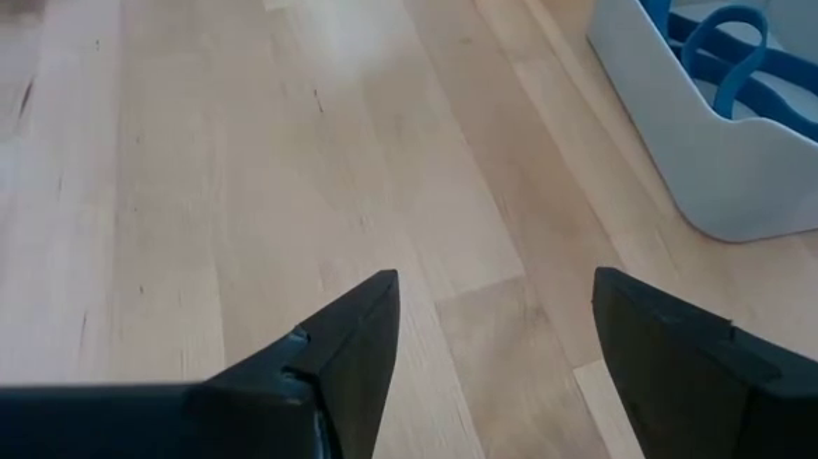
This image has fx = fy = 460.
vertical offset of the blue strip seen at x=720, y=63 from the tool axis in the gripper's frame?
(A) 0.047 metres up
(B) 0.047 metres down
A
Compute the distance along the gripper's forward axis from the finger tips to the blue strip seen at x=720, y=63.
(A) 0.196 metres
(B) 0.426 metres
A
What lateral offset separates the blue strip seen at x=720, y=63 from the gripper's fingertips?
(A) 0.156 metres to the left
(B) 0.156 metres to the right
B
